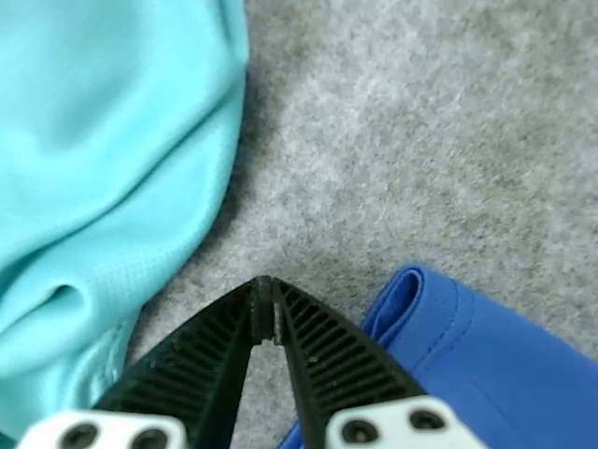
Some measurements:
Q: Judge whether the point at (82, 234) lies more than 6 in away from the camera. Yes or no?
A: No.
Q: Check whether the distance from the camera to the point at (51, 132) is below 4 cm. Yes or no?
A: No.
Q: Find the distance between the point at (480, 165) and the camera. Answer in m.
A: Depth: 0.117 m.
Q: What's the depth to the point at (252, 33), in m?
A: The camera is 0.106 m from the point at (252, 33).
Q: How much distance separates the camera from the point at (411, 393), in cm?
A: 8.1 cm, roughly.
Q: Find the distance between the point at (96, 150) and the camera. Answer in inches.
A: Approximately 3.8 in.
